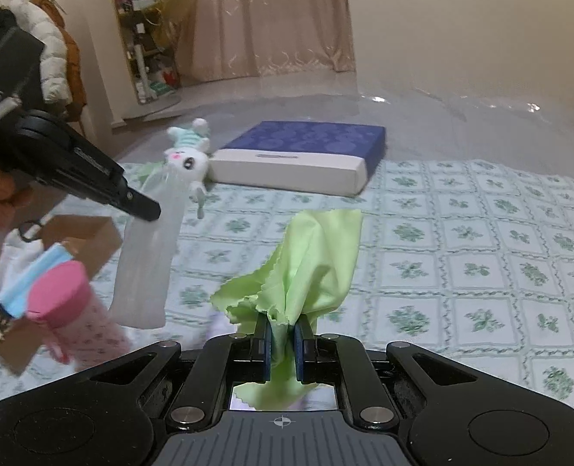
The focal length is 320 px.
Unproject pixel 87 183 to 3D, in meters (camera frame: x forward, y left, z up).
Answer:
(0.189, 0.136, 0.035)

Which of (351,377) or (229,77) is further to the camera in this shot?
(229,77)

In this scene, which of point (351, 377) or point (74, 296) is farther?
point (74, 296)

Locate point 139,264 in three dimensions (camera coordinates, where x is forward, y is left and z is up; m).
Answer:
(0.265, 0.131, -0.027)

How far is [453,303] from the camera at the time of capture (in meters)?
0.372

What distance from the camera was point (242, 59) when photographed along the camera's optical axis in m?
2.082

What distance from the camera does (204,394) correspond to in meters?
0.062

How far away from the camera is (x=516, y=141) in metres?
0.750

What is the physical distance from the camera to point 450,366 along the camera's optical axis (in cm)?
6.9

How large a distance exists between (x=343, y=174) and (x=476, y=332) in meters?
0.367

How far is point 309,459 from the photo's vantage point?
4.4 centimetres

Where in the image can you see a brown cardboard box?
(80, 240)

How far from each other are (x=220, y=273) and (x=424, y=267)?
12.10 inches

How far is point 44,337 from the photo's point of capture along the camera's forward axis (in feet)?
0.936

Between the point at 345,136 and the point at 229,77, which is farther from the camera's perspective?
the point at 229,77

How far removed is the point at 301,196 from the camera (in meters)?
0.636

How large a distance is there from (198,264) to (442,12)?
1324 millimetres

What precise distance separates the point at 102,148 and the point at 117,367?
2.185m
